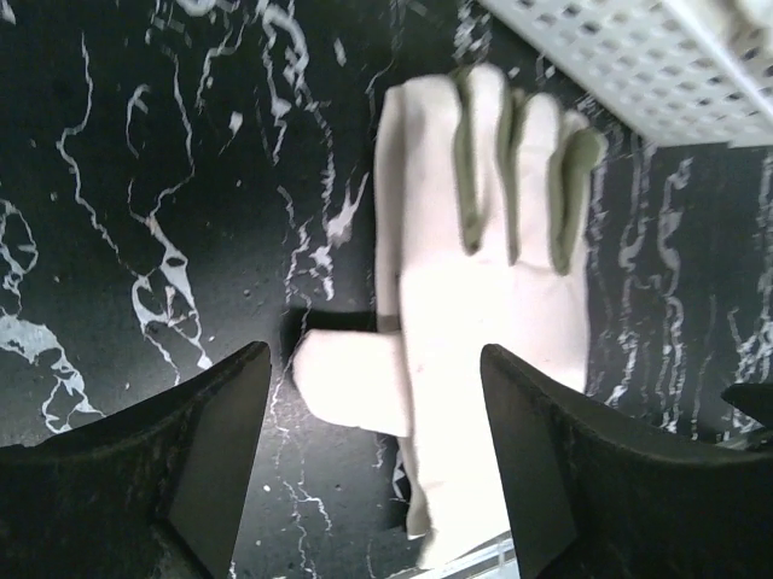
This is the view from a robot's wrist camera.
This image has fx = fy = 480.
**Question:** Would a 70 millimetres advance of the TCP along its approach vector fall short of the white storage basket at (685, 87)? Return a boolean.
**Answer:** true

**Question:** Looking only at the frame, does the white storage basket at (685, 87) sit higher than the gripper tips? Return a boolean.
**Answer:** true

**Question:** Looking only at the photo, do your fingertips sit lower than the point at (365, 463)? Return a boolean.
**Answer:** false

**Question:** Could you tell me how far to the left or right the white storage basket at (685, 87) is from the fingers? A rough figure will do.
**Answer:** right by 156 millimetres

